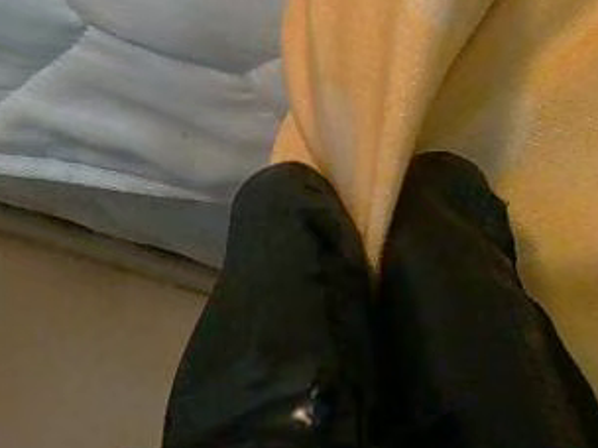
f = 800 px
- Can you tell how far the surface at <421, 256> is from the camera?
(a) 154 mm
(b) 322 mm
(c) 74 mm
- (c) 74 mm
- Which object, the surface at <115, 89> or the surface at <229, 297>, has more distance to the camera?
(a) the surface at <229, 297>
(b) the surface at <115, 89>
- (b) the surface at <115, 89>
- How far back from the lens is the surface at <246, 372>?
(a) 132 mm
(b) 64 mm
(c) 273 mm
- (b) 64 mm
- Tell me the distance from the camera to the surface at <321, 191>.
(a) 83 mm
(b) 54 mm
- (a) 83 mm
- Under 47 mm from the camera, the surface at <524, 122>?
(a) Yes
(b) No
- (b) No
